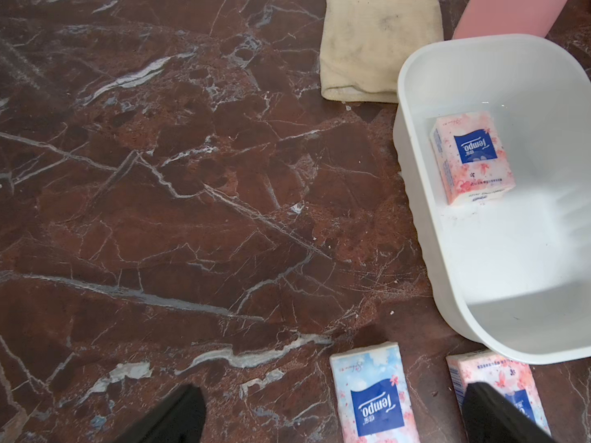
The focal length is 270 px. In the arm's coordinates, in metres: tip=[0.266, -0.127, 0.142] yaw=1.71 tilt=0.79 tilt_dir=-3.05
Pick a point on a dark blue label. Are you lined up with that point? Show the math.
Dark blue label: pixel (376, 402)
Going straight down, the gripper lands at: (323, 365)
Error right in the image ≈ 0.036 m
Error up in the image ≈ -0.020 m
Image right, in the arm's axes = (cos(yaw), sin(yaw)) = (cos(1.71), sin(1.71)) = (-0.139, 0.990)
Image up, in the arm's axes = (-sin(yaw), cos(yaw)) = (-0.990, -0.139)
Move = error right * image right + error up * image up = 0.036 * (-0.139, 0.990) + (-0.020) * (-0.990, -0.139) = (0.015, 0.038) m
Goal = tip + move = (0.266, -0.127) + (0.015, 0.038) = (0.281, -0.089) m
Length of the move = sqrt(0.015^2 + 0.038^2) = 0.041 m
Lined up (within 0.02 m)? 0.041 >= 0.02, so no
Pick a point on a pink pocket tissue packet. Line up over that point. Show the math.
Pink pocket tissue packet: pixel (468, 148)
Going straight down, the gripper lands at: (323, 365)
Error right in the image ≈ 0.126 m
Error up in the image ≈ 0.170 m
Image right, in the arm's axes = (cos(yaw), sin(yaw)) = (cos(1.71), sin(1.71)) = (-0.139, 0.990)
Image up, in the arm's axes = (-sin(yaw), cos(yaw)) = (-0.990, -0.139)
Move = error right * image right + error up * image up = 0.126 * (-0.139, 0.990) + 0.170 * (-0.990, -0.139) = (-0.186, 0.101) m
Goal = tip + move = (0.266, -0.127) + (-0.186, 0.101) = (0.080, -0.026) m
Length of the move = sqrt((-0.186)^2 + 0.101^2) = 0.212 m
Lined up before moving (within 0.02 m)? 0.212 >= 0.02, so no
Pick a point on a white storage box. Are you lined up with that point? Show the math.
White storage box: pixel (558, 273)
Going straight down, the gripper lands at: (323, 365)
Error right in the image ≈ 0.211 m
Error up in the image ≈ 0.071 m
Image right, in the arm's axes = (cos(yaw), sin(yaw)) = (cos(1.71), sin(1.71)) = (-0.139, 0.990)
Image up, in the arm's axes = (-sin(yaw), cos(yaw)) = (-0.990, -0.139)
Move = error right * image right + error up * image up = 0.211 * (-0.139, 0.990) + 0.071 * (-0.990, -0.139) = (-0.100, 0.199) m
Goal = tip + move = (0.266, -0.127) + (-0.100, 0.199) = (0.166, 0.072) m
Length of the move = sqrt((-0.100)^2 + 0.199^2) = 0.223 m
Lined up (within 0.02 m)? 0.223 >= 0.02, so no
